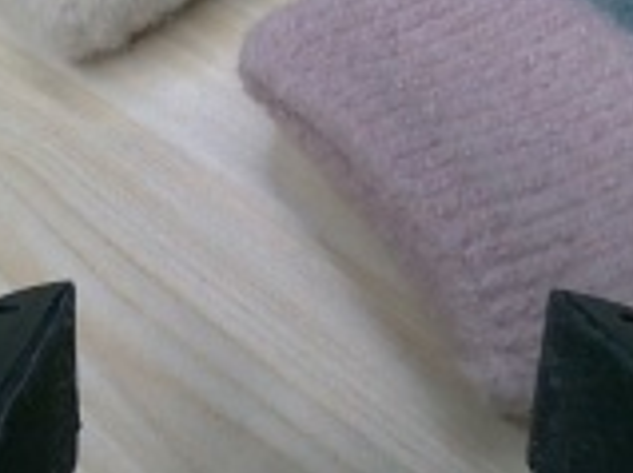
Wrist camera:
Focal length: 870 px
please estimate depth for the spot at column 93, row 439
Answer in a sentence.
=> Along the camera's viewing axis, the spot at column 93, row 439 is 13.4cm out.
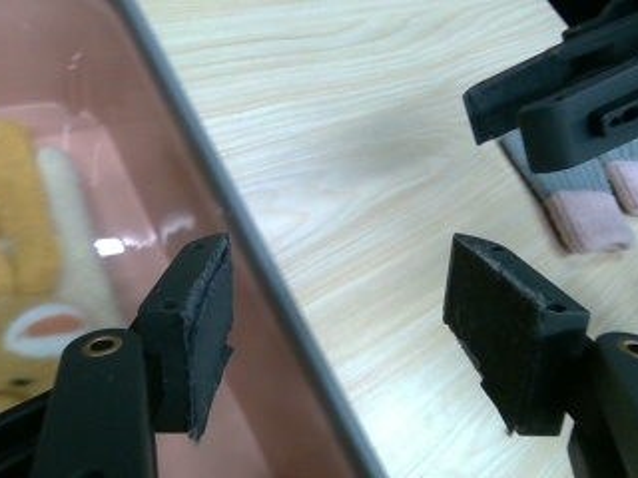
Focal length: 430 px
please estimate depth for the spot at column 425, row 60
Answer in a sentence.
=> Along the camera's viewing axis, the spot at column 425, row 60 is 37.9cm out.
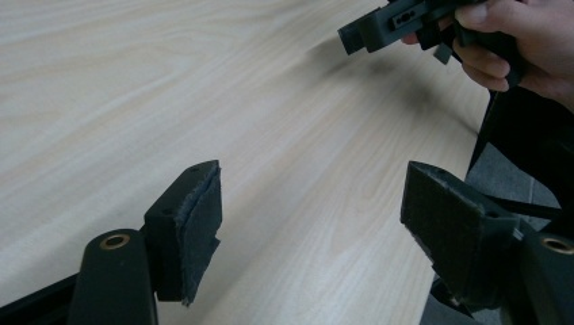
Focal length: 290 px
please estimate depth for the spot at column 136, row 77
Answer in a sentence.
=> Along the camera's viewing axis, the spot at column 136, row 77 is 18.8cm out.
